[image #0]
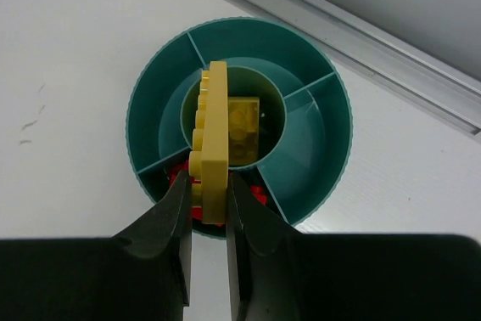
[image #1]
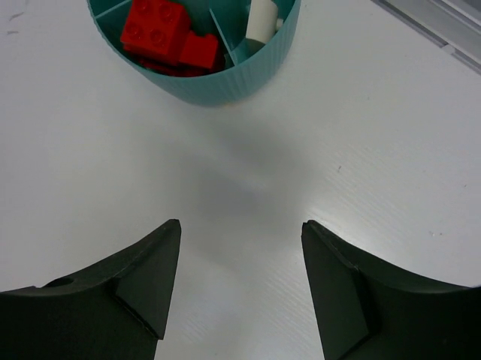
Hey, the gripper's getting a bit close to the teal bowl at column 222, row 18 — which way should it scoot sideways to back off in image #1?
right
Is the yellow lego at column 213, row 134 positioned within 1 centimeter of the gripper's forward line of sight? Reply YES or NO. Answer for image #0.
NO.
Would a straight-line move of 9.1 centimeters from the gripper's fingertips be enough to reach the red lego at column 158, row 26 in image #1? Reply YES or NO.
NO.
